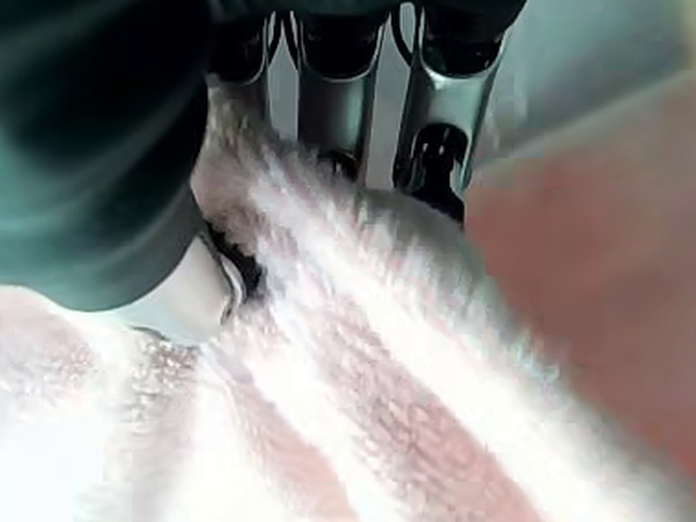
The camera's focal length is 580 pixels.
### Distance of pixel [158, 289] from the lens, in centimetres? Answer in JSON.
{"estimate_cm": 9.2}

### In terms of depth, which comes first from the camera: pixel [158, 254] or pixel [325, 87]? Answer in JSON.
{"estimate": "pixel [158, 254]"}

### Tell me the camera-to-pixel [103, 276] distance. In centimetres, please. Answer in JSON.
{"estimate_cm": 7.9}

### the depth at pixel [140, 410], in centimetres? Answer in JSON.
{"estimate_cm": 10.9}

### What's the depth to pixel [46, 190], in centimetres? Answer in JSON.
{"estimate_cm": 5.8}

